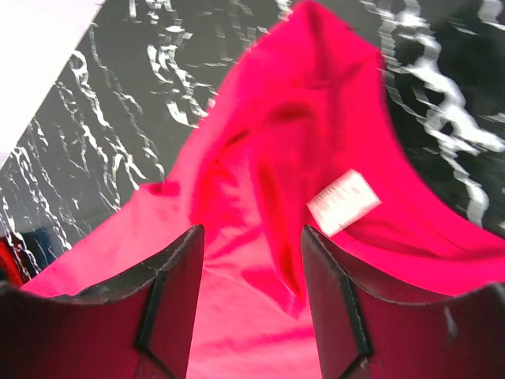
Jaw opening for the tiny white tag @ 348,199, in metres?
0.029 metres.
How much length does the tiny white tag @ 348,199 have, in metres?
0.044 metres.
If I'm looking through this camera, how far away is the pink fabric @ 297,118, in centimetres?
17.8 centimetres.
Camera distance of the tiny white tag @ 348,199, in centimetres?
20.8 centimetres.
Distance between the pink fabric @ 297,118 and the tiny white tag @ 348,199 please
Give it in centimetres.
6.8 centimetres.
